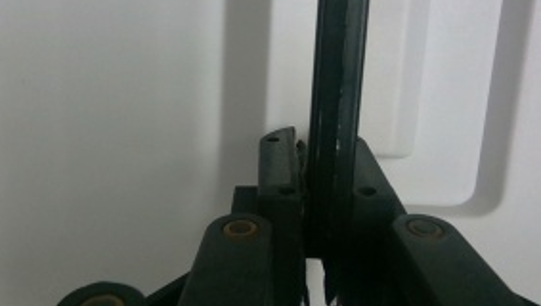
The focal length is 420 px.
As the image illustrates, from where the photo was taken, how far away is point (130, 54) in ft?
0.498

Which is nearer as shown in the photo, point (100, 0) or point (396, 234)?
point (396, 234)

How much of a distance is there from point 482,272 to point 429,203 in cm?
10.7

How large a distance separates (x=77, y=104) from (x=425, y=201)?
141mm

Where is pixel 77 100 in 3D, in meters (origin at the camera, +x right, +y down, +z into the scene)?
(-0.073, -0.020, 0.157)

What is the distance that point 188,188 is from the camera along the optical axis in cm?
16.4

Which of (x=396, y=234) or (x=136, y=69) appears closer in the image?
(x=396, y=234)

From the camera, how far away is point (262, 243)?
71 mm

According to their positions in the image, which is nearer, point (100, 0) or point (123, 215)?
point (100, 0)

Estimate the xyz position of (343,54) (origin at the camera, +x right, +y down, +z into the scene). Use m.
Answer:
(0.014, -0.018, 0.078)

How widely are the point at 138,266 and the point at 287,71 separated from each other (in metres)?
0.099

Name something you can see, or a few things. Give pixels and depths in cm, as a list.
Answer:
- white lid (102, 113): 15.9 cm
- black handle (341, 65): 7.8 cm

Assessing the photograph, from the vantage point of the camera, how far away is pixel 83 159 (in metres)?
0.163

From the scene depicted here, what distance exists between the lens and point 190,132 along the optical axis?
160 millimetres

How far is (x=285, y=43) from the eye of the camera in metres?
0.148

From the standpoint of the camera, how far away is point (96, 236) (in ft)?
0.553

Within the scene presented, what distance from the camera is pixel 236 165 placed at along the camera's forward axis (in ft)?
0.530

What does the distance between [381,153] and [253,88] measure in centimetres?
5.6
